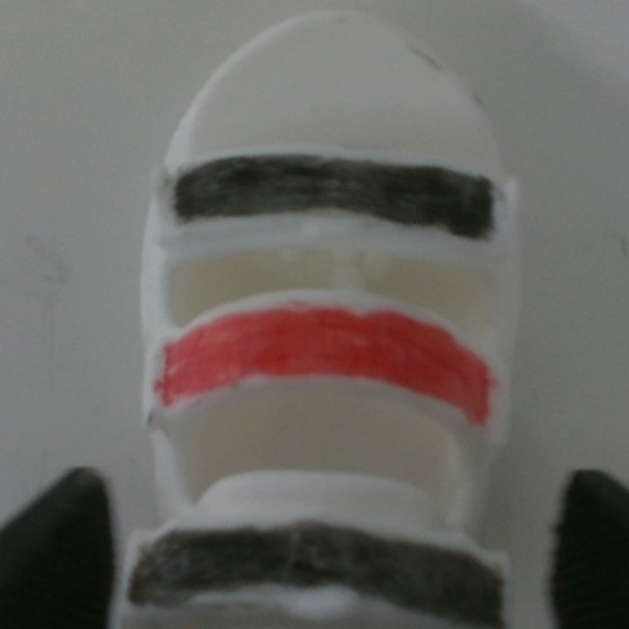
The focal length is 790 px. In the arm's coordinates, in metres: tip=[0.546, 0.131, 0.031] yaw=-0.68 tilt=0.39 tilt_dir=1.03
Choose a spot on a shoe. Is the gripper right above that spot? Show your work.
Shoe: pixel (327, 352)
Spot straight below the gripper: (337, 523)
Offset right in the picture ~ -0.002 m
Offset up in the picture ~ 0.026 m
Picture right, in the arm's axes = (cos(yaw), sin(yaw)) = (cos(-0.68), sin(-0.68)) = (0.778, -0.629)
Picture up, in the arm's axes = (-sin(yaw), cos(yaw)) = (0.629, 0.778)
Move = offset right * picture right + offset up * picture up = -0.002 * (0.778, -0.629) + 0.026 * (0.629, 0.778) = (0.015, 0.021) m
Goal = tip + move = (0.546, 0.131) + (0.015, 0.021) = (0.561, 0.152) m
Length of the move = sqrt(0.015**2 + 0.021**2) = 0.026 m
Lined up (within 0.02 m)? 0.026 >= 0.02, so no
